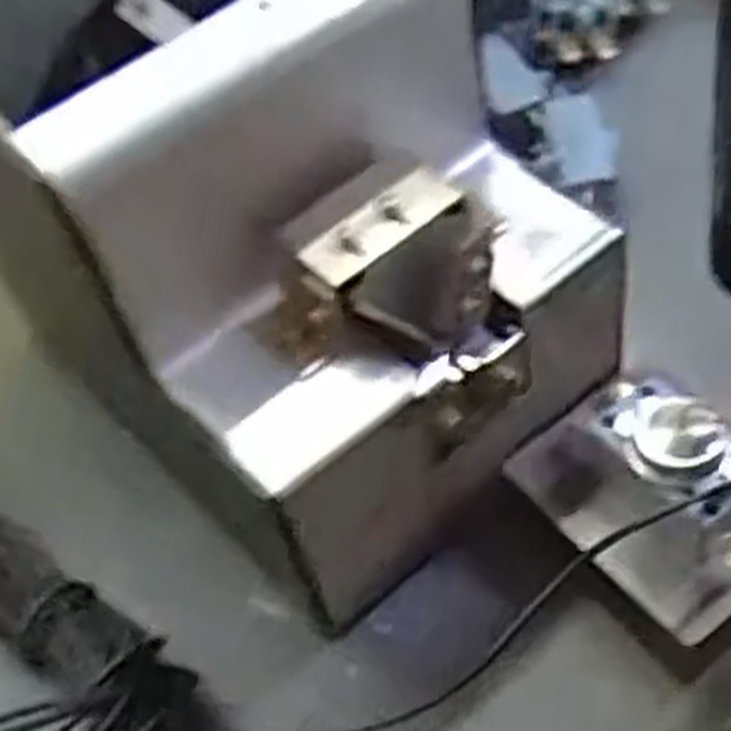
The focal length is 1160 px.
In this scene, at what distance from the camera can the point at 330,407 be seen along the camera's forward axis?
11.72 inches

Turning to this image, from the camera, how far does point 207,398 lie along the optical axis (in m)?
0.306

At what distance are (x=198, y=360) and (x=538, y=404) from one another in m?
0.106

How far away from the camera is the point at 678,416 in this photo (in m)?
0.311

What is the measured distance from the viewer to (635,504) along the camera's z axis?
33.1 centimetres

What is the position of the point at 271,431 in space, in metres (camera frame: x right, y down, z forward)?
(-0.023, 0.017, 0.294)

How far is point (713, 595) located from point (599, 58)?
0.253 meters

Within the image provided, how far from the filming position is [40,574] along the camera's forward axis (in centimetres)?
34.7

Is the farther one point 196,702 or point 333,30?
point 196,702

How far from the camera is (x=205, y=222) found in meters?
0.304

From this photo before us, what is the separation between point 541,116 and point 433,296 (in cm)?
14.0

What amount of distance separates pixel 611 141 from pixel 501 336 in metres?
0.145

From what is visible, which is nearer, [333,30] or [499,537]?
[333,30]

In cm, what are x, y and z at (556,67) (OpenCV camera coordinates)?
(7.6, -11.7, 46.5)

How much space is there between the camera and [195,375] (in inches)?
12.13

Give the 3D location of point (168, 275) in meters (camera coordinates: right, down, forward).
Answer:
(-0.049, -0.022, 0.302)

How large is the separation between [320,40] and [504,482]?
5.34 inches

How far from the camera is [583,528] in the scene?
32.6 cm

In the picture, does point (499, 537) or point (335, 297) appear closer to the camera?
point (335, 297)

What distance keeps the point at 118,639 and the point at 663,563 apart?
15.5cm

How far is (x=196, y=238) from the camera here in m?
0.303
